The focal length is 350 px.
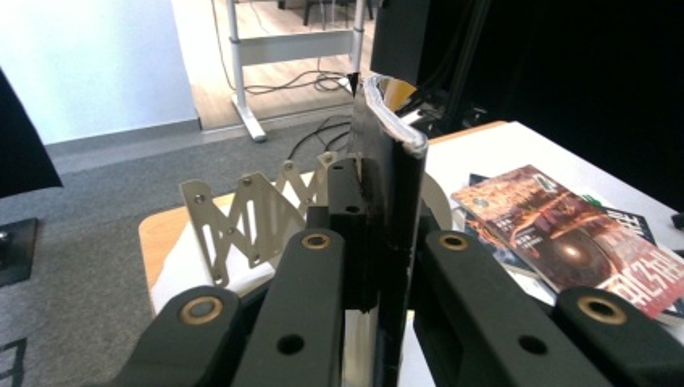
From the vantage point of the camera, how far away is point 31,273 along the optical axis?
1.119 m

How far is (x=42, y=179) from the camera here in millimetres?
1120

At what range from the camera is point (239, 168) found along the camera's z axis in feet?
5.304

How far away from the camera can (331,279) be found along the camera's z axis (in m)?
0.063

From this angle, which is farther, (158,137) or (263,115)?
(263,115)

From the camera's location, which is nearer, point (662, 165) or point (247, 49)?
point (662, 165)

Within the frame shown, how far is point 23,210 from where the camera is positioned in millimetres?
1324

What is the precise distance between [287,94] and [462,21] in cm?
109.6

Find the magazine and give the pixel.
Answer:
(391,192)

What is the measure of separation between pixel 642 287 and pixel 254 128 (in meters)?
1.694

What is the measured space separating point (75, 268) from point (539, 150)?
4.572ft

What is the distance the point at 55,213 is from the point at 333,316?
1669mm

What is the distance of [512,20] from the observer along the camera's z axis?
1560mm

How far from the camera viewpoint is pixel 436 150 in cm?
66.4

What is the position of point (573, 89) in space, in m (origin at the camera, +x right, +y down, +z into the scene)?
(0.965, -0.426, 1.431)

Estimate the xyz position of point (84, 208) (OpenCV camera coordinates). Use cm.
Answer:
(-99.6, 6.4, 135.0)

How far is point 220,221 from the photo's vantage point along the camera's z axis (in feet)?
1.104

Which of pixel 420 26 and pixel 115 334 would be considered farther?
pixel 420 26
